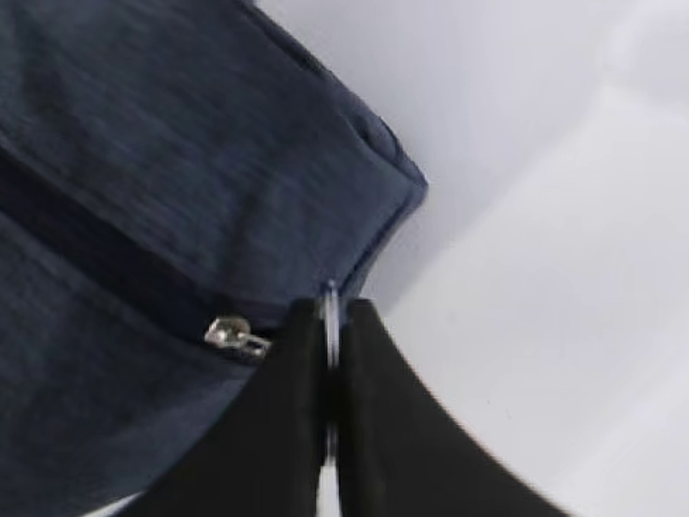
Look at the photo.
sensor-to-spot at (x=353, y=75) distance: 30.3cm.
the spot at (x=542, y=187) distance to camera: 28.5cm.
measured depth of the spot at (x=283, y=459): 7.6cm.
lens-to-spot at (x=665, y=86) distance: 28.1cm.
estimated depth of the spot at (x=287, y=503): 6.7cm.
